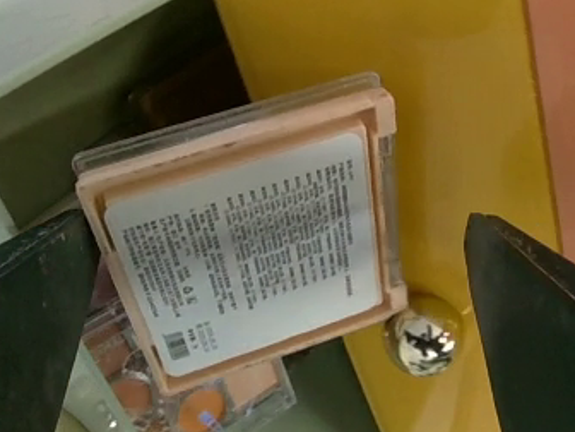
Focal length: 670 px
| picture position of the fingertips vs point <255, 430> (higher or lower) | Higher |
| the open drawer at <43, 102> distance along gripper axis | 2.2 cm |
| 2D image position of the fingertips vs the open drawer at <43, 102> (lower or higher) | Lower |
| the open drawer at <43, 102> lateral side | Left |
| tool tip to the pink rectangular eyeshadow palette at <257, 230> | 0.8 cm |
